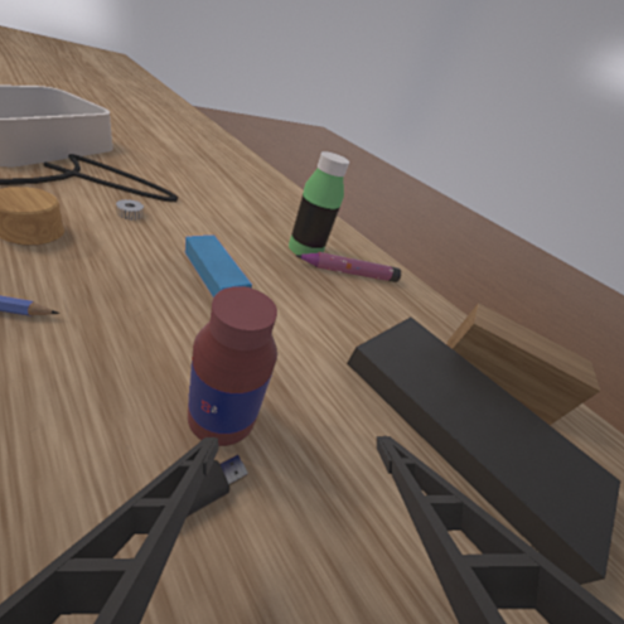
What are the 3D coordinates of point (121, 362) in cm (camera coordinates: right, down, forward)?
(-12.6, 3.3, 20.6)

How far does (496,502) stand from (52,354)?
0.969 feet

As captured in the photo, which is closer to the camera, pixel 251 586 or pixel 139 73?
pixel 251 586

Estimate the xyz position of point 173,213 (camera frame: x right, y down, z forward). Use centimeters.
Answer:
(-16.2, -11.4, 36.9)

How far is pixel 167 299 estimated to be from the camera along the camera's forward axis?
0.262 m

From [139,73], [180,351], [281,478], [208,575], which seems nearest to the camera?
[208,575]

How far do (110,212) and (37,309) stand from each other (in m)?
0.166

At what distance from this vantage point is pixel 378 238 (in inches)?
104.84

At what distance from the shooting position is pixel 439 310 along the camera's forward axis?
379mm

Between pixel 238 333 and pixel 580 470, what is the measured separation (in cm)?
25.3

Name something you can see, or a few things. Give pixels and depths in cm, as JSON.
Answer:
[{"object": "plug", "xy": [218, 482], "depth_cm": 16.2}, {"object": "box", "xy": [497, 446], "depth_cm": 21.9}, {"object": "block", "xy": [214, 264], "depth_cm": 28.4}, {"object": "cylinder", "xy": [25, 216], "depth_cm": 24.6}, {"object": "bottle", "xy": [232, 366], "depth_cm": 14.4}, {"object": "marker", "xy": [352, 266], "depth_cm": 36.9}]

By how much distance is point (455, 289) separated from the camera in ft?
7.770

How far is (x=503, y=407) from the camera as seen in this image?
25.1 cm

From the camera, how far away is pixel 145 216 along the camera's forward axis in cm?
34.8

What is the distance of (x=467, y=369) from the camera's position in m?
0.273

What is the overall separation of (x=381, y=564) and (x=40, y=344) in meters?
0.239

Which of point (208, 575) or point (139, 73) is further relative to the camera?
point (139, 73)

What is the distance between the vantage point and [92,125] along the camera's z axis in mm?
408
